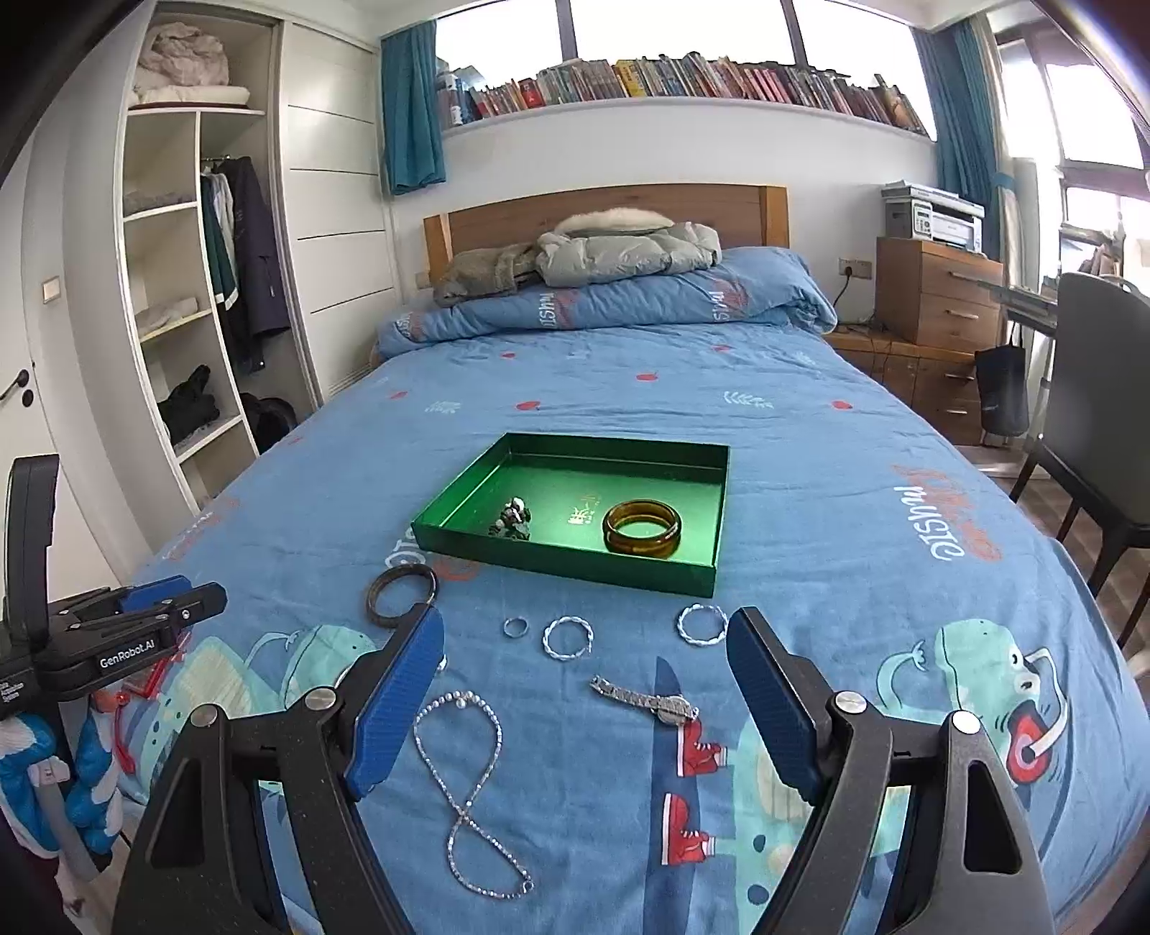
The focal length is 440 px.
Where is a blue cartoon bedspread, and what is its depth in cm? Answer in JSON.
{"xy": [888, 563], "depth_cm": 34.8}
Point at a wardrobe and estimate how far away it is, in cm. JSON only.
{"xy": [337, 287], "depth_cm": 143.7}
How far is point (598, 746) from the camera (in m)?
0.253
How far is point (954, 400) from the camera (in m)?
1.353
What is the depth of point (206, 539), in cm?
52.1
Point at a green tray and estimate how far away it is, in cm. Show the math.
Position in the image: (568, 478)
Opposite edges: (446, 488), (721, 522)
Span in the image = √((721 - 446)² + (522 - 488)²) = 277 px
True span ≈ 30.7 cm
Distance = focal length × true span / span in the image = 440 × 30.7 / 277 = 48.8 cm
